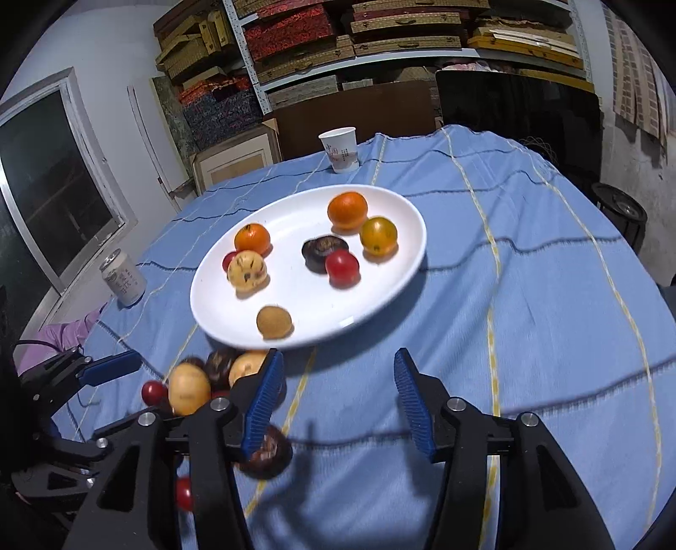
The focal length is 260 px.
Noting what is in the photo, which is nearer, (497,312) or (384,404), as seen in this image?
(384,404)

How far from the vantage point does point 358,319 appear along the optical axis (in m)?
0.17

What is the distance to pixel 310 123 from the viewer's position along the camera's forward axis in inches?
46.03

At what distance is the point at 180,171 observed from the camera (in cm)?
134.6

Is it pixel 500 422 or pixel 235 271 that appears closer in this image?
pixel 500 422

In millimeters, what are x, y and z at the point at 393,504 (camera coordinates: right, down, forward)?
(30, 122, 108)

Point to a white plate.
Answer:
(380, 292)

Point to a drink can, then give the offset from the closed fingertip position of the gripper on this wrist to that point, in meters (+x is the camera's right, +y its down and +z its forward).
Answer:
[123, 277], offset (-0.359, -0.054, 0.190)

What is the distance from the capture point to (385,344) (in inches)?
7.64

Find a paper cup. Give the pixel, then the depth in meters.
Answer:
(340, 150), 0.447 meters

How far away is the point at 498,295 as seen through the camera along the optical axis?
0.19m

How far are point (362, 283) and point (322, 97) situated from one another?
1292mm

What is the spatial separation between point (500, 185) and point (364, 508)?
1.316 feet

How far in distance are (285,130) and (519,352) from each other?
1.46m

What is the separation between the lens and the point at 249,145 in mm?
1246

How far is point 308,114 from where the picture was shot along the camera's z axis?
3.751 feet

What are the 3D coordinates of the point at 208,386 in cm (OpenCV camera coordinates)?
(-9.9, 7.3, 16.9)

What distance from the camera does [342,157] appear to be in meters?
0.46

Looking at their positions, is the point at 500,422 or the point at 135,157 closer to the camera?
the point at 500,422

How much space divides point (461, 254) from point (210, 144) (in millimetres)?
1783
